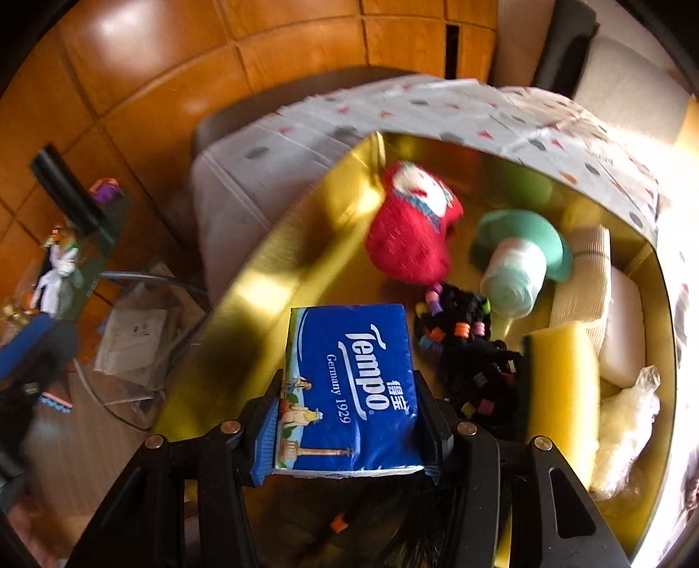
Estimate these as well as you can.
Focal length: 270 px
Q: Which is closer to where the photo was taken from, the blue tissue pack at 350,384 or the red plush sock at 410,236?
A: That's the blue tissue pack.
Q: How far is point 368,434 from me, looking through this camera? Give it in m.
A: Around 0.084 m.
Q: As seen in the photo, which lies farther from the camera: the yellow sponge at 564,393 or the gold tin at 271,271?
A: The gold tin is further away.
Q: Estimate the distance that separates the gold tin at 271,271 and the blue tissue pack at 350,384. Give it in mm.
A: Approximately 86 mm.
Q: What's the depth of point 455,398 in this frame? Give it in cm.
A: Point 455,398 sits about 11.2 cm away.
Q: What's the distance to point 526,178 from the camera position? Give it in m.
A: Close to 0.162 m.
